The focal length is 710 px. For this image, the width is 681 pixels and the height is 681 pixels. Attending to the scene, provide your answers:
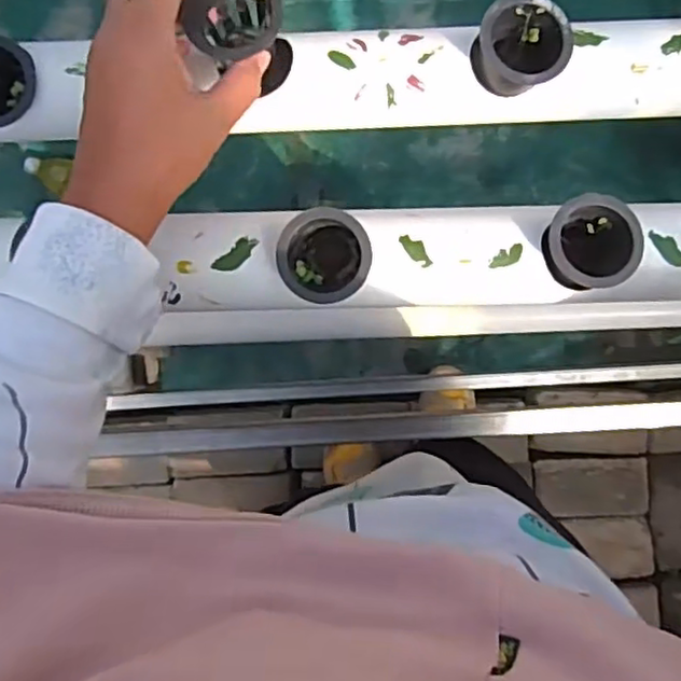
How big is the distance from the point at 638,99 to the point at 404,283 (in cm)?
18.2

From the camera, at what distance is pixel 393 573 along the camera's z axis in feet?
1.00

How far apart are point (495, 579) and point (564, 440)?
109.7 centimetres

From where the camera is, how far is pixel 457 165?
4.502ft

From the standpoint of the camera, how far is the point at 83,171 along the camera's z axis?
0.34m

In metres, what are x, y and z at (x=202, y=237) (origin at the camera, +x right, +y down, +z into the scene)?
(-0.079, -0.061, 0.412)

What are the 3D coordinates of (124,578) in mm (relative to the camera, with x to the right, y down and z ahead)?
(-81, 89, 288)

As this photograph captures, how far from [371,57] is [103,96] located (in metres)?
0.15

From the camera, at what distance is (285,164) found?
1392 mm

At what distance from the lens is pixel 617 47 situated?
0.39 metres

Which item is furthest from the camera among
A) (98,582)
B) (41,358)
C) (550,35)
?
(550,35)

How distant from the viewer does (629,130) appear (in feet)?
4.42

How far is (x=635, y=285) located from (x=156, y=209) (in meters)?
0.27

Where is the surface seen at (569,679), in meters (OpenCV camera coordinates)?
(0.080, 0.115, 0.251)

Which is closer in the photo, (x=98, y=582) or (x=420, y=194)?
(x=98, y=582)

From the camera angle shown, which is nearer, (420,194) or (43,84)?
(43,84)

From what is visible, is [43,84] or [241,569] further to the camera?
[43,84]

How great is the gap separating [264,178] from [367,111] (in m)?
1.02

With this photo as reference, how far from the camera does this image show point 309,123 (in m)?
0.42

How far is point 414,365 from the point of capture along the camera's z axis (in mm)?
1396

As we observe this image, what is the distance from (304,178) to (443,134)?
29.6 centimetres

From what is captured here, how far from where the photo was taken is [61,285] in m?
0.32

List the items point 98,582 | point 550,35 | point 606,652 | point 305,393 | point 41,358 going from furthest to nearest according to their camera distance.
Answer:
point 305,393, point 550,35, point 41,358, point 98,582, point 606,652
